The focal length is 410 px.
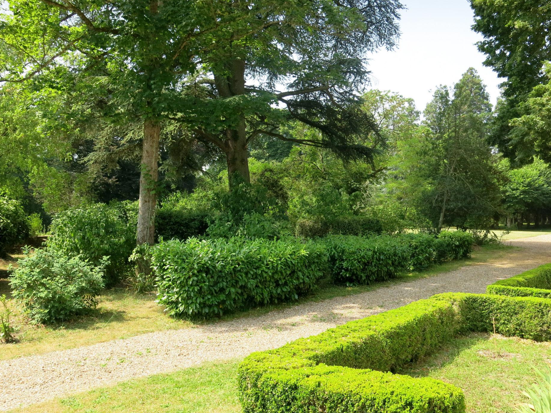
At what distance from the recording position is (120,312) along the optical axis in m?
7.61

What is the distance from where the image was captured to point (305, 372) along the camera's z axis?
336 cm

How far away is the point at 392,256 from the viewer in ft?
34.8

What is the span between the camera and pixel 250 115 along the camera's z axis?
12278mm

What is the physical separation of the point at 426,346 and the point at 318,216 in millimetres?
9553

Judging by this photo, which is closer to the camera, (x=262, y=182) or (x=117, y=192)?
(x=262, y=182)

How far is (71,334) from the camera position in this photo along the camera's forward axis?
20.9 feet

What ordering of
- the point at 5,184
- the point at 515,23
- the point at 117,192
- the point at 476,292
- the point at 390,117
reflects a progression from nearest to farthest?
the point at 476,292 < the point at 515,23 < the point at 5,184 < the point at 117,192 < the point at 390,117

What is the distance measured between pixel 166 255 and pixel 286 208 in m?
8.52

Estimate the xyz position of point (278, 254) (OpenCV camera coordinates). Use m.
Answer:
(0.05, 0.92, 7.98)

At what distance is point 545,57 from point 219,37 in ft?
36.8

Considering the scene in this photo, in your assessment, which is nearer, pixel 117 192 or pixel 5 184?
pixel 5 184

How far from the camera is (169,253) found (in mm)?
7396

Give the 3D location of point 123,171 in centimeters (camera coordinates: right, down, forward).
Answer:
(-889, -202, 2397)

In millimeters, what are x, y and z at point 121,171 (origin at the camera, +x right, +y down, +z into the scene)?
(-8905, -2047, 23642)

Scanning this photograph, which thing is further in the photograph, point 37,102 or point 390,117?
point 390,117

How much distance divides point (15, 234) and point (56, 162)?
13.8 meters

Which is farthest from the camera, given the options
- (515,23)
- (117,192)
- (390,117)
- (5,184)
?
(390,117)

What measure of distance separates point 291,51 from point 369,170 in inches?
275

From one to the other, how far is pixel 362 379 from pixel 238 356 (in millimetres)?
2557

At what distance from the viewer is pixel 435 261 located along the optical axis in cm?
1325

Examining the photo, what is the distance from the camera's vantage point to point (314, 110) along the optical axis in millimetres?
14130

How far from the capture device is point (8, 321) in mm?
6233
